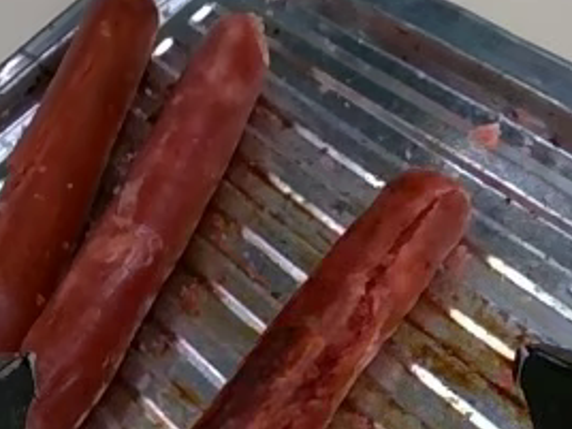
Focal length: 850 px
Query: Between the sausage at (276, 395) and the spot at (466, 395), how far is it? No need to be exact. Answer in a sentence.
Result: The Euclidean distance from the spot at (466, 395) to the sausage at (276, 395) measures 33 millimetres.
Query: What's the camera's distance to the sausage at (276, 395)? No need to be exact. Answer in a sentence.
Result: From where the picture was taken, the sausage at (276, 395) is about 125 millimetres away.
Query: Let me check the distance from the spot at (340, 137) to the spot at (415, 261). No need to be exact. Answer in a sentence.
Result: From the spot at (340, 137) to the spot at (415, 261) it is 40 millimetres.
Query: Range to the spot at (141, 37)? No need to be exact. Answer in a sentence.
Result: The estimated depth of the spot at (141, 37) from the camera is 177 millimetres.
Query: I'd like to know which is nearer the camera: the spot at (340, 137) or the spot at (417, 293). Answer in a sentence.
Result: For the spot at (340, 137) versus the spot at (417, 293), closer to the camera is the spot at (417, 293).
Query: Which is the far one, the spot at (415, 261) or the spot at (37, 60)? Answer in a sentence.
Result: Checking the spot at (415, 261) against the spot at (37, 60), the farther from the camera turns out to be the spot at (37, 60).
